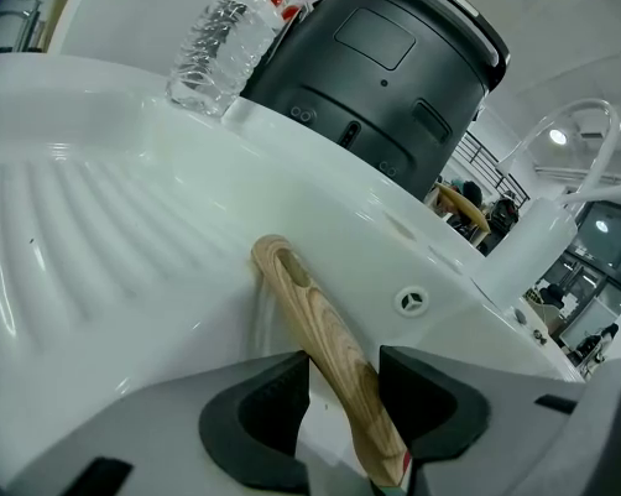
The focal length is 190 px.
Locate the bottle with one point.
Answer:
(238, 30)

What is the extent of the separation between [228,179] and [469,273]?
238 mm

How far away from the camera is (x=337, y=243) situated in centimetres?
12.4

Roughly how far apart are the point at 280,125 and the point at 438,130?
427mm

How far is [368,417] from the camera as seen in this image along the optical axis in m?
0.072

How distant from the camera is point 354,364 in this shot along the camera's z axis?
8.5 cm

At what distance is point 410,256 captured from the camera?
117 millimetres

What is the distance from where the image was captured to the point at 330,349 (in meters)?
0.088

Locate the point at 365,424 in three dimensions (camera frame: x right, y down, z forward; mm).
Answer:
(25, 93, 71)

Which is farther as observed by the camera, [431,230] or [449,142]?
[449,142]

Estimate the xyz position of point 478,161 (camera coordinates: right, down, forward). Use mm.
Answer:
(5679, -3184, 4604)

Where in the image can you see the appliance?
[372, 68]

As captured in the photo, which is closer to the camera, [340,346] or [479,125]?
[340,346]

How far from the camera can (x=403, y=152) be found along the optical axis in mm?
399

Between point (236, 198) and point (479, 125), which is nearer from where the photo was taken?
point (236, 198)

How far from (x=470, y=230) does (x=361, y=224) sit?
1.079 m

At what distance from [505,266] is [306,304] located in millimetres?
188

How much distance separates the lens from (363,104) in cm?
35.9

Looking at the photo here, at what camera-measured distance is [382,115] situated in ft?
1.195
